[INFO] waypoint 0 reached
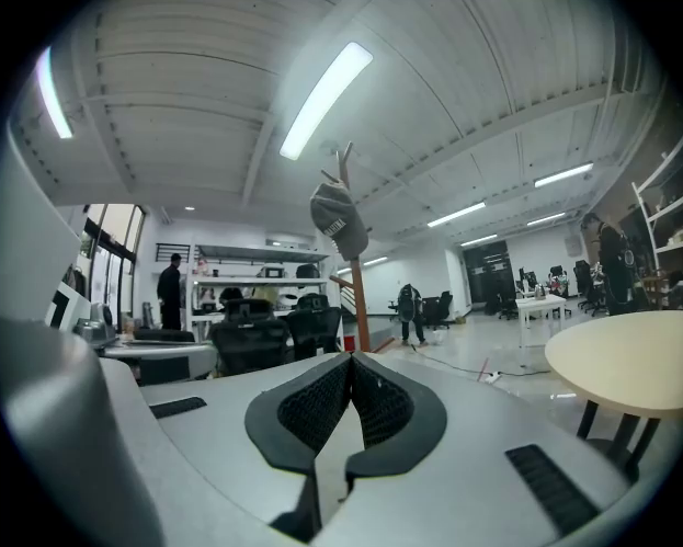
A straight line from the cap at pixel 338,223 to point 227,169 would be 2.35 m long.
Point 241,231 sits 3.52 m from the camera.
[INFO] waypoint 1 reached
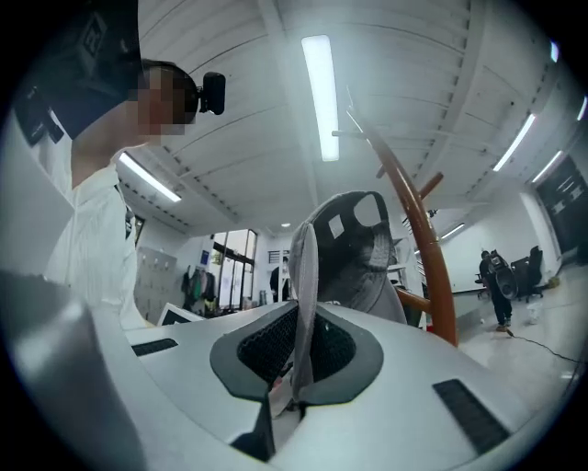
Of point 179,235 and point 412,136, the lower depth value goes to point 412,136.
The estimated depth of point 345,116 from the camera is 1.20 m.
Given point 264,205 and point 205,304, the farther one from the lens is point 205,304.
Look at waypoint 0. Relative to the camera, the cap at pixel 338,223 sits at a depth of 0.48 m.
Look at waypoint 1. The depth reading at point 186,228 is 3.47 m.
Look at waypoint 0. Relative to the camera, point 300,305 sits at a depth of 1.48 m.
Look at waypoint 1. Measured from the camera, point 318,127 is 1.06 m away.
